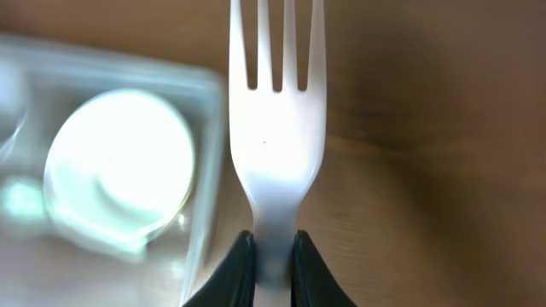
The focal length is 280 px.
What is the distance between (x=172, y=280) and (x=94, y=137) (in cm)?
15.5

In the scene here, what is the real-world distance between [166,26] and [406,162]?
306 mm

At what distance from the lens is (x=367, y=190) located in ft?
0.943

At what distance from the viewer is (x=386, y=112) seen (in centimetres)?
29.9

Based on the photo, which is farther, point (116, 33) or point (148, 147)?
point (116, 33)

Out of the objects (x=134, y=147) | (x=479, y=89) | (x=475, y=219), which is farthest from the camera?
(x=479, y=89)

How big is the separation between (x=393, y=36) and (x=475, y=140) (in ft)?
0.474

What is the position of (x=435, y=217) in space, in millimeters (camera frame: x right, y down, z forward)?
(170, 67, 283)

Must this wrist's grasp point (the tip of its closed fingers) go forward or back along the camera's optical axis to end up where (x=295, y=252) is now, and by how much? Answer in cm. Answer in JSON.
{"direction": "back", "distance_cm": 1.9}

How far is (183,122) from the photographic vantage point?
0.977 ft

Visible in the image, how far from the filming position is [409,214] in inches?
11.16

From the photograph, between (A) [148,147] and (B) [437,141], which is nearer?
(A) [148,147]

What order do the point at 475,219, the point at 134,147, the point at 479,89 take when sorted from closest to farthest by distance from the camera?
the point at 134,147, the point at 475,219, the point at 479,89

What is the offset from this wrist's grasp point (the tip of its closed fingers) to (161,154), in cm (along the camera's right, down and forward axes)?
(-10.0, -3.3, 15.8)

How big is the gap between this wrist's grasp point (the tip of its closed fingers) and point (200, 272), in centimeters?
21.2

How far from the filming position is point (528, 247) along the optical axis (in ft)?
0.910

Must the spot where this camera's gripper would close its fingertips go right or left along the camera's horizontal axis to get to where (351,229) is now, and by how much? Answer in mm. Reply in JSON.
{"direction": "right", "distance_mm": 83}

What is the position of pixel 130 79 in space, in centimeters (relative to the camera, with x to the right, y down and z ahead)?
(-15.6, -8.1, 30.6)

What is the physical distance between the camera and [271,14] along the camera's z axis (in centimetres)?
31.6

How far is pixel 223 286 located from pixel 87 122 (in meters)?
0.232

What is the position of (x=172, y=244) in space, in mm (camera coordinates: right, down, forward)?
(-99, 93, 280)

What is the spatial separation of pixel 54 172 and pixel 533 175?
0.462m

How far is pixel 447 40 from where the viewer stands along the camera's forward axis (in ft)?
1.022

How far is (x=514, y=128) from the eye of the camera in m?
0.296

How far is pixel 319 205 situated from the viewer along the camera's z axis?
285mm

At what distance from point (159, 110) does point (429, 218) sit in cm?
28.1
